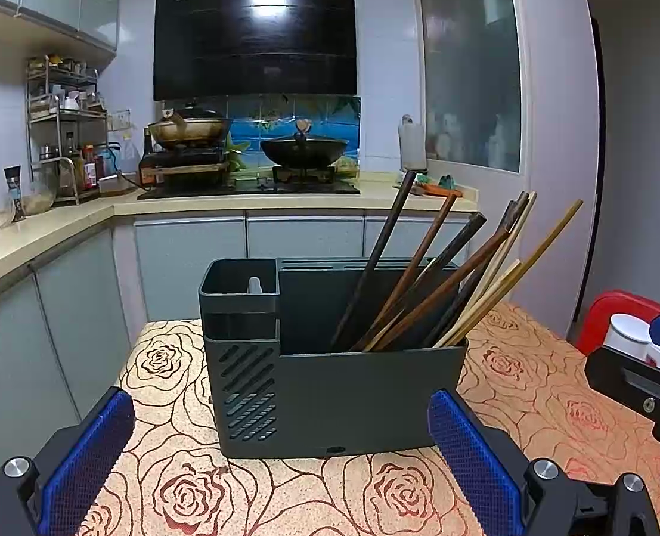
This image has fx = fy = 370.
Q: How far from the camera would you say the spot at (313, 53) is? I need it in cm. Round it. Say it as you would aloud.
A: One hundred thirty-five centimetres
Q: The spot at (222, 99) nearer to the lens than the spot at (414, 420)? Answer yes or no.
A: No
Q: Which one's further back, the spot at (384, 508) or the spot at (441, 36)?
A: The spot at (441, 36)
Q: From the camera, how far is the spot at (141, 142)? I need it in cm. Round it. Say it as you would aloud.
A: One hundred forty-four centimetres
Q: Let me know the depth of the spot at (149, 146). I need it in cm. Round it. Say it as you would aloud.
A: One hundred forty-one centimetres
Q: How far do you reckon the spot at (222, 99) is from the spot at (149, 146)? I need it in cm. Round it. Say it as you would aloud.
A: Thirty-eight centimetres
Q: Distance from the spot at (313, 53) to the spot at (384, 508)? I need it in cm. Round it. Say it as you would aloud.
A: One hundred fifty-four centimetres
